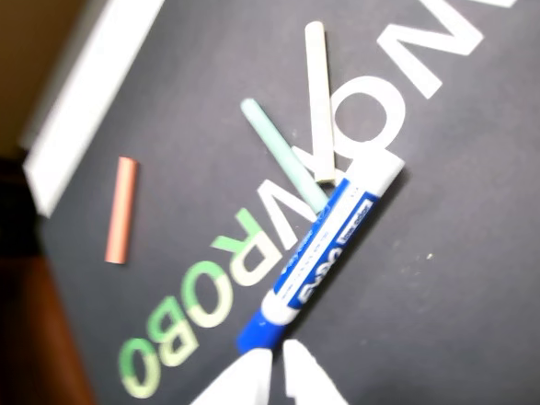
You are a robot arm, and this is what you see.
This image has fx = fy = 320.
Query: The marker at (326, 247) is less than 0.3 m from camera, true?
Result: Yes
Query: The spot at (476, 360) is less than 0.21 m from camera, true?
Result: Yes
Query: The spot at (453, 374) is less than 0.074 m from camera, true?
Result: No
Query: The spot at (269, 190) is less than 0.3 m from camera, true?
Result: Yes
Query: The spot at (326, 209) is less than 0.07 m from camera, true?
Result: No
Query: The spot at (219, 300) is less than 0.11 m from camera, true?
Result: No
